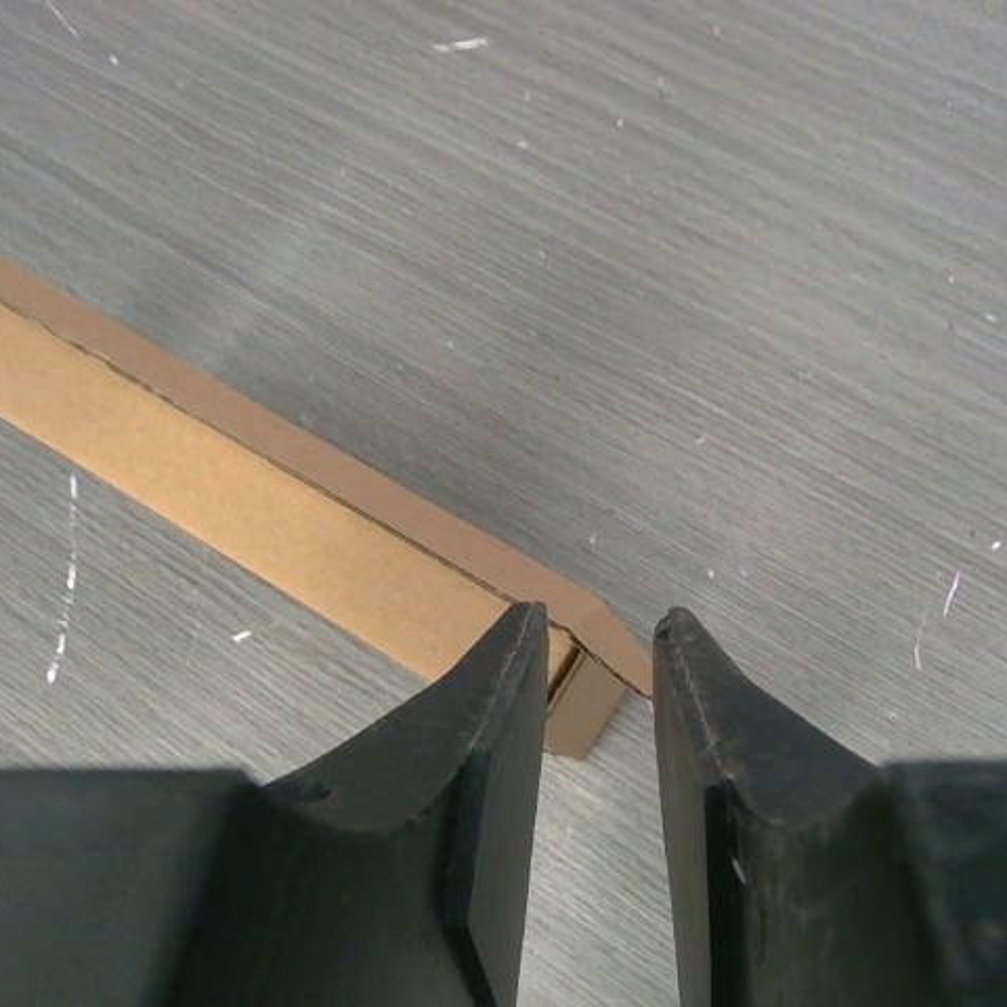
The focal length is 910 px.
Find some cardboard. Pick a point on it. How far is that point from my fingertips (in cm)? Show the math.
Where the fingertips would meet: at (593, 625), depth ~ 14.9 cm
Cardboard: at (403, 575), depth ~ 19.5 cm
Forward = object depth - fingertip depth = 19.5 - 14.9 = 4.6 cm
Right of the fingertips ~ -4.2 cm
Down from the fingertips ~ -0.5 cm
Straight-line distance = sqrt(forward**2 + right**2 + down**2) = sqrt(4.6**2 + (-4.2)**2 + (-0.5)**2) = 6.2 cm
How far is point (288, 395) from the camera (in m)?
0.358
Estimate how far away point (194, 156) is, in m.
0.392
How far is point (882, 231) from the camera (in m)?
0.364
